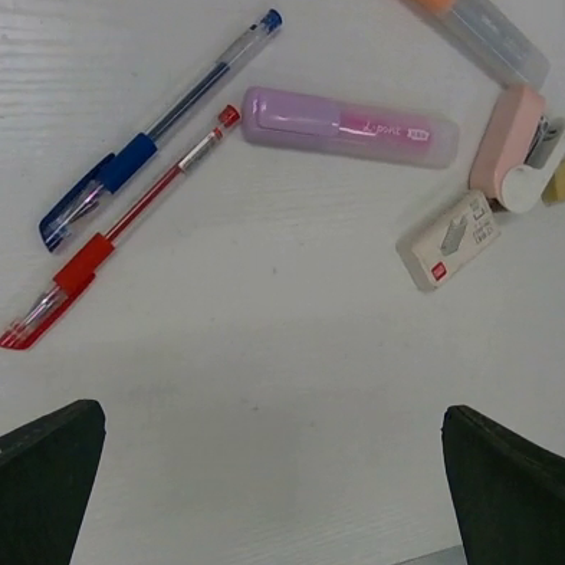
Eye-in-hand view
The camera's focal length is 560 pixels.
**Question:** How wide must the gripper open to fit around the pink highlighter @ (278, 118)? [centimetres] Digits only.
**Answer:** 2.3

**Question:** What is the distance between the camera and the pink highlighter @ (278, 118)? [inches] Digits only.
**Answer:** 10.2

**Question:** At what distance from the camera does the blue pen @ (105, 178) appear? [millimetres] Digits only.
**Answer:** 240

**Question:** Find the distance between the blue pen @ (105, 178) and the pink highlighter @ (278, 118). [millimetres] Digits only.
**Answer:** 83

